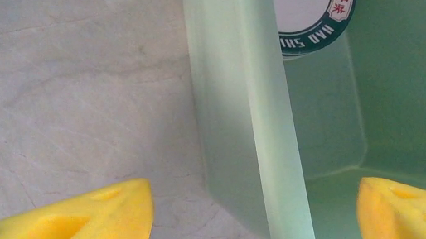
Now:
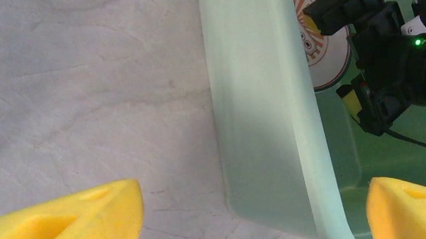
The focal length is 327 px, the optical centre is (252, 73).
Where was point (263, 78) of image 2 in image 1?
[233, 54]
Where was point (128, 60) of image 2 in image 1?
[86, 22]
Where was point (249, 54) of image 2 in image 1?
[220, 20]
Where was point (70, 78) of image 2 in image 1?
[12, 45]
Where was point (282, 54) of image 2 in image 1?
[243, 30]
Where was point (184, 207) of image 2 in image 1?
[155, 192]
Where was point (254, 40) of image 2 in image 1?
[224, 3]
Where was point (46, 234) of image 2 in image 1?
on the gripper
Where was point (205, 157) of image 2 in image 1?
[182, 135]
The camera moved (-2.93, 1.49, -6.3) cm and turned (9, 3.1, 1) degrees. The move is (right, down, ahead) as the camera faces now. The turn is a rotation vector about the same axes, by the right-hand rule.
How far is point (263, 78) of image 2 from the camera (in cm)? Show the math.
In image 1: (233, 54)
Lens distortion: small
Without the rotation = (233, 54) rotated by (-9, -3.1, -1) degrees = (215, 106)
Disparity in x = 215 - 263 = -48 px
Pixels from centre = 215 - 252 = -37 px
Depth = (focal length * move right - pixels from centre * move ahead) / disparity = (327 * (-2.93) - (-37) * (-6.3)) / (-48) = (-958.11 - 233.1) / (-48) = -1191.21 / (-48) = 24.8 cm
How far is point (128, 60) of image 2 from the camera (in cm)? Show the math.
In image 1: (86, 22)
Lens distortion: small
Without the rotation = (86, 22) rotated by (-9, -3.1, -1) degrees = (65, 76)
Disparity in x = 65 - 128 = -63 px
Pixels from centre = 65 - 252 = -187 px
Depth = (focal length * move right - pixels from centre * move ahead) / disparity = (327 * (-2.93) - (-187) * (-6.3)) / (-63) = (-958.11 - 1178.1) / (-63) = -2136.21 / (-63) = 33.9 cm
